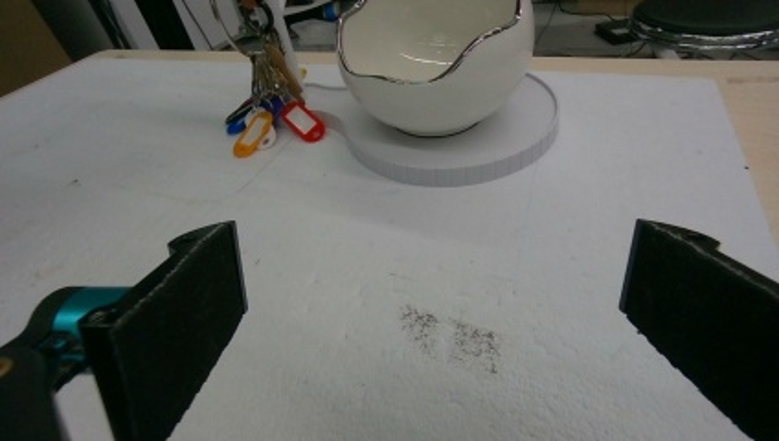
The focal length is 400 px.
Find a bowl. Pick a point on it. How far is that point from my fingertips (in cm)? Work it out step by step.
Where the fingertips would meet: pixel (420, 243), depth ≈ 11.2 cm
Bowl: pixel (432, 63), depth ≈ 32.2 cm
Ahead = object depth − fingertip depth = 32.2 − 11.2 = 21.0 cm
Right of the fingertips ≈ 2.6 cm
Down from the fingertips ≈ -13.3 cm
Total distance = √(ahead² + right² + down²) = √(21.0² + 2.6² + (-13.3)²) = 25.0 cm
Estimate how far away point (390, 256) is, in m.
0.23
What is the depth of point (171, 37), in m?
1.29
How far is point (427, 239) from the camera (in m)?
0.24
